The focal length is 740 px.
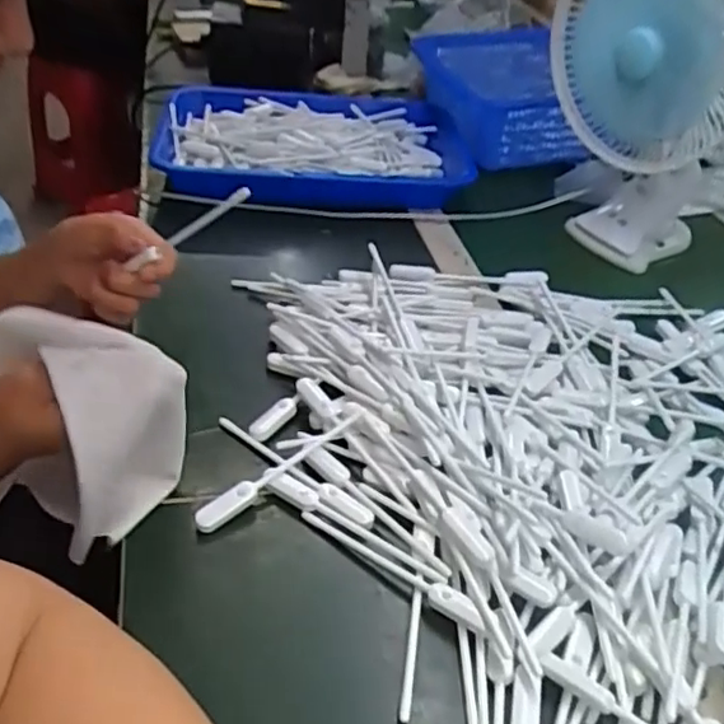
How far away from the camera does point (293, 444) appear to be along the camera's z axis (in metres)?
0.527

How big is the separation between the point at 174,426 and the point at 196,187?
0.454 m

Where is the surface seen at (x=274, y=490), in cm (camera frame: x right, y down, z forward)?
(-5.9, 8.6, 49.4)

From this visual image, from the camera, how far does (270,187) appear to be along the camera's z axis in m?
0.839

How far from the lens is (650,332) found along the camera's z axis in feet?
2.259

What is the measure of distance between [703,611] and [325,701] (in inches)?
9.08

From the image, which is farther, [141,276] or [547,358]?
[547,358]

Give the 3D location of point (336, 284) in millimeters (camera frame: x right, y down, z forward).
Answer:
(-25, -74, 716)

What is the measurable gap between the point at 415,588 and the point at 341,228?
1.572 ft

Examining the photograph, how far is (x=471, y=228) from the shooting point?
0.861 meters

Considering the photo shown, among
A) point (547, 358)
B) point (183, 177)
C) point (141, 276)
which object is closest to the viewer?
point (141, 276)

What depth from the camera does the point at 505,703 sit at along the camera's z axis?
38.8cm

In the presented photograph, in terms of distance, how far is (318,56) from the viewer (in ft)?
4.605

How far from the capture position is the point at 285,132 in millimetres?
920

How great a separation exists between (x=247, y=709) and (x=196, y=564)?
0.331 feet

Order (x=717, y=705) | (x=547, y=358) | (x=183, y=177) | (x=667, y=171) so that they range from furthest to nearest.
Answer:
1. (x=183, y=177)
2. (x=667, y=171)
3. (x=547, y=358)
4. (x=717, y=705)

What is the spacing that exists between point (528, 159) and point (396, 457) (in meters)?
0.612

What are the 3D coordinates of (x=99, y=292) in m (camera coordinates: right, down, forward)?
(-0.205, -0.054, 0.582)

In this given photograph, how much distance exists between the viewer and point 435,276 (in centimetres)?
73.3

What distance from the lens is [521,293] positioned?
72.0cm

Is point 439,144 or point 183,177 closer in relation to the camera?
point 183,177

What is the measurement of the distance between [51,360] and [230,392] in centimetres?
16.8

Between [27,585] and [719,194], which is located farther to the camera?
[719,194]
